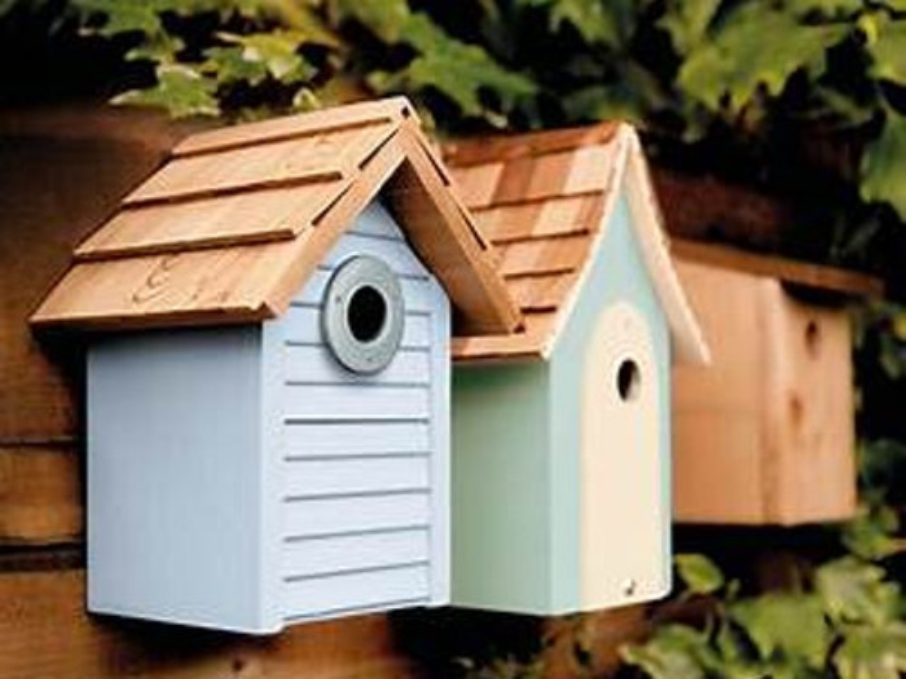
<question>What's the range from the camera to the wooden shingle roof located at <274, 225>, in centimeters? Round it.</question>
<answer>133 cm</answer>
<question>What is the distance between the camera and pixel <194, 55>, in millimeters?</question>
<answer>1567 mm</answer>
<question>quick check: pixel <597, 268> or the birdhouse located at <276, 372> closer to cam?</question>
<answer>the birdhouse located at <276, 372></answer>
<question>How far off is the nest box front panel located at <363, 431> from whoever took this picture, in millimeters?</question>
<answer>1393 mm</answer>
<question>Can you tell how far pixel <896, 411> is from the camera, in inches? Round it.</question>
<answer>79 in</answer>
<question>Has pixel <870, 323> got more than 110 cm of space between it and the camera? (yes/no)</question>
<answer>yes</answer>
